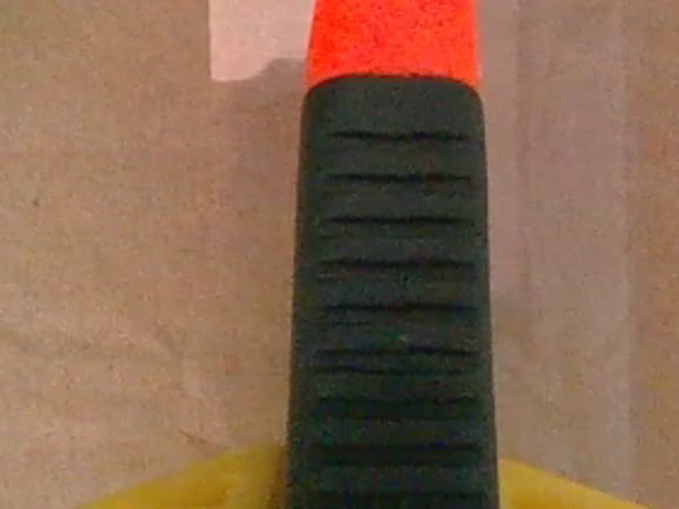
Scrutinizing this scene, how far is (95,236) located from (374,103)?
4.6 centimetres

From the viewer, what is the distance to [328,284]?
65 mm

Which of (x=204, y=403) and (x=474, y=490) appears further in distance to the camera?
(x=204, y=403)

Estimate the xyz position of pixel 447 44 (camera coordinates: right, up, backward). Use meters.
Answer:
(0.008, 0.015, -0.069)

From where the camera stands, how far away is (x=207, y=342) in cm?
10.6

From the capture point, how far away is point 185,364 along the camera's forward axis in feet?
0.348

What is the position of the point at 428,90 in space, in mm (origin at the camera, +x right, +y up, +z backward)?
(6, 12, -68)

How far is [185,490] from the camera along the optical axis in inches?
3.29

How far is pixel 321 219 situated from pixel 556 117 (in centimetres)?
5.0

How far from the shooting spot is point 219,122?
0.337ft

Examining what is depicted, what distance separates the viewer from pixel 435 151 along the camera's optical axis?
0.220 ft

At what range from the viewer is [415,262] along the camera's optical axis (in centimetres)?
6.5

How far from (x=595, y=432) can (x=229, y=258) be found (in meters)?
0.047

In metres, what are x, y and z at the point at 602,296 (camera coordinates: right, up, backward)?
(0.030, -0.005, -0.110)

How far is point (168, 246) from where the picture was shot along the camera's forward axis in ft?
0.341

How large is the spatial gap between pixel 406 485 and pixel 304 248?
17 millimetres

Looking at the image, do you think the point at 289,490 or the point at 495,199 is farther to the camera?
the point at 495,199

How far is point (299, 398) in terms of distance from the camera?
0.213ft

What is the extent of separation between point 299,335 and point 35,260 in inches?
1.89
